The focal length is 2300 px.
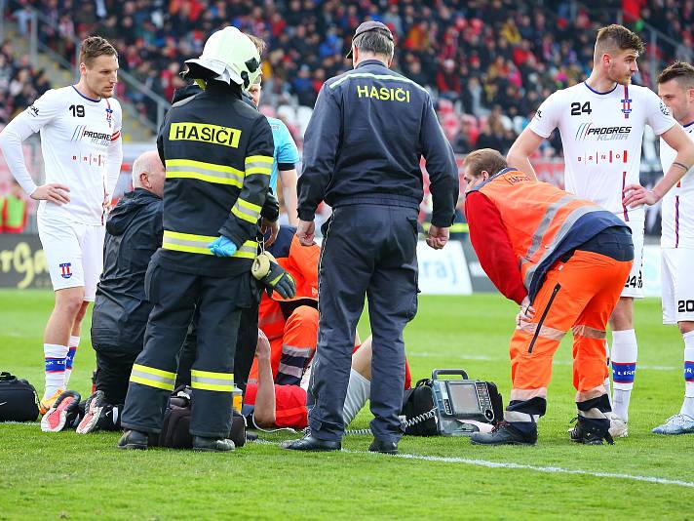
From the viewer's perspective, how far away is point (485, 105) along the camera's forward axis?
61.7 m

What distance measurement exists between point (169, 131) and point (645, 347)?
1563 cm

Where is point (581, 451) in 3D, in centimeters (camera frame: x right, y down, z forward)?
(135, 110, 1325)

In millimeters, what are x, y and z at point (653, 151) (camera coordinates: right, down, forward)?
(7868, -2790, 59018)

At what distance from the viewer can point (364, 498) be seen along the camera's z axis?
405 inches

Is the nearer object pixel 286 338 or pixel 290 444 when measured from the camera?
pixel 290 444

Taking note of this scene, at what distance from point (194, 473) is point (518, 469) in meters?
1.73

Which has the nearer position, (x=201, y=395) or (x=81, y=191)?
(x=201, y=395)

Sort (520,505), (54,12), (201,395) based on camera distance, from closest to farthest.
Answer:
(520,505) → (201,395) → (54,12)

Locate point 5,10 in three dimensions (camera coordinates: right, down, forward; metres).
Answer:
(-8.61, -6.30, 57.95)

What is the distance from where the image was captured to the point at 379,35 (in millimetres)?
13586

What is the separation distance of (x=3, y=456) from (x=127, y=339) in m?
1.85

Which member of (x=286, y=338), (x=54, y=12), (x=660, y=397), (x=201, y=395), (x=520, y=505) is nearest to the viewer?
(x=520, y=505)

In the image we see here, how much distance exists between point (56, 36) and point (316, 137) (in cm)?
4437

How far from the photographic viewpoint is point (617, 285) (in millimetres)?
13513

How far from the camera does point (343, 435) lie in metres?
14.3

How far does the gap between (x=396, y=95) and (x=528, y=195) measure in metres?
1.05

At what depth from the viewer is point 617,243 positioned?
13.3 m

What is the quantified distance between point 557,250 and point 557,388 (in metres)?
7.17

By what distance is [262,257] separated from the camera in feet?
42.6

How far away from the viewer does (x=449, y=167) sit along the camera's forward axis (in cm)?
1323

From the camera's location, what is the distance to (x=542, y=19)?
70.1 meters

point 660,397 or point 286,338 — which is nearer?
point 286,338
